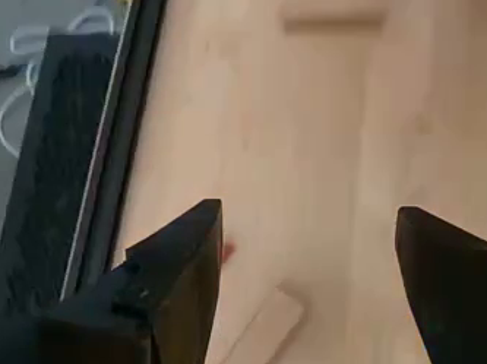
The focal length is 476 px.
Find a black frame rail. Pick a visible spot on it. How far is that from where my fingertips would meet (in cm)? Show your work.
Where the fingertips would meet: at (323, 228), depth ≈ 11.0 cm
Black frame rail: at (100, 170), depth ≈ 32.3 cm
Forward = object depth − fingertip depth = 32.3 − 11.0 = 21.3 cm
Right of the fingertips ≈ -13.2 cm
Down from the fingertips ≈ -0.2 cm
Total distance = √(forward² + right² + down²) = √(21.3² + (-13.2)² + (-0.2)²) = 25.1 cm
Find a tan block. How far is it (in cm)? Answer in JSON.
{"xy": [255, 337], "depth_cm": 29.1}
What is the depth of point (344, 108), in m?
0.344
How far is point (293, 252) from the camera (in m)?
0.318
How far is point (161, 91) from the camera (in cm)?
35.6
